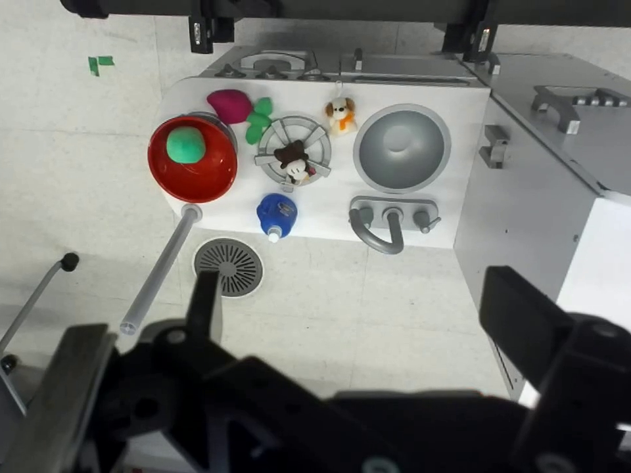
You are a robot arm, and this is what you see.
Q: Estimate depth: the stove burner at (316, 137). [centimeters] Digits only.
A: 84.5
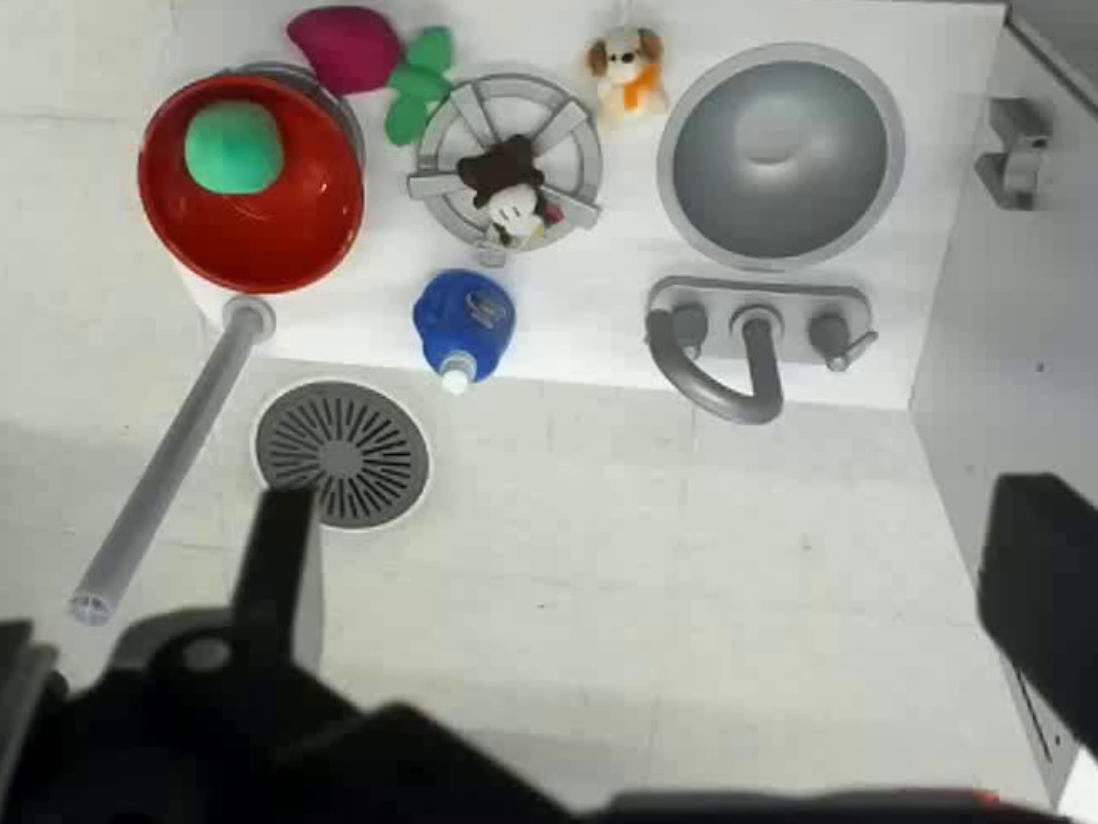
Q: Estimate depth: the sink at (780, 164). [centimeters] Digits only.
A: 86.5
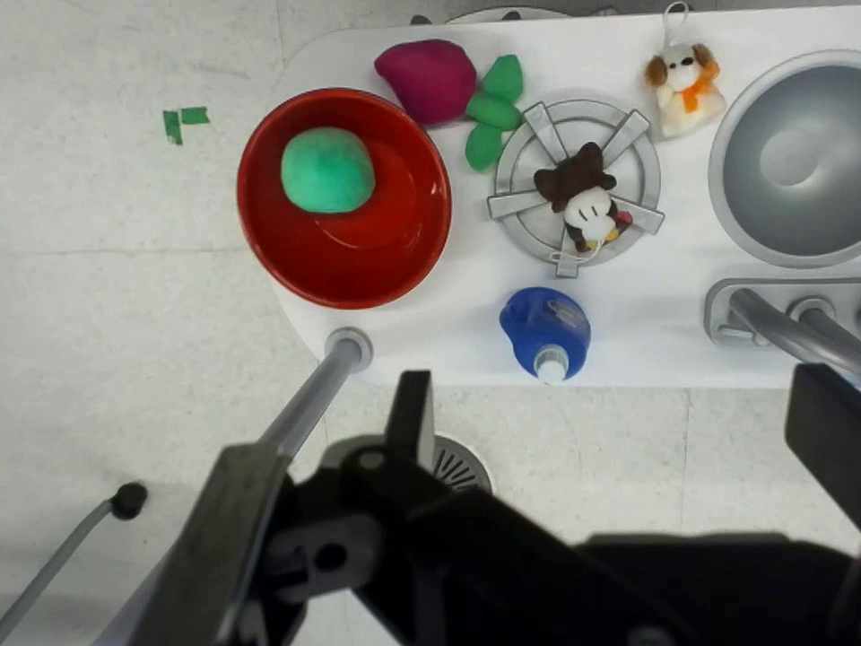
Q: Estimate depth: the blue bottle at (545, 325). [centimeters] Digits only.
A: 49.9
